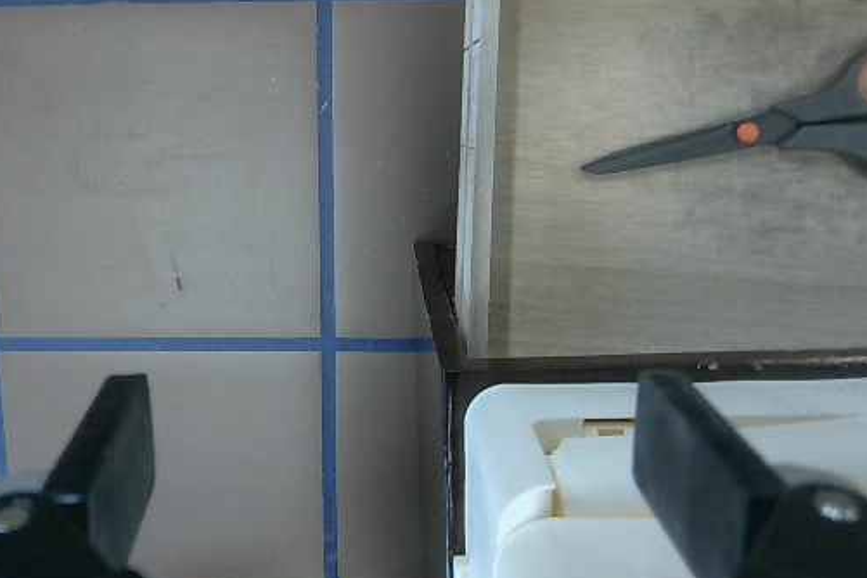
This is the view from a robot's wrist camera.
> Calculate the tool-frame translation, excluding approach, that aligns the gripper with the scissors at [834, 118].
Right: 22.5 centimeters / up: 2.3 centimeters.
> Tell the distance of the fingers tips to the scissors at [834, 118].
Around 33.5 centimeters.
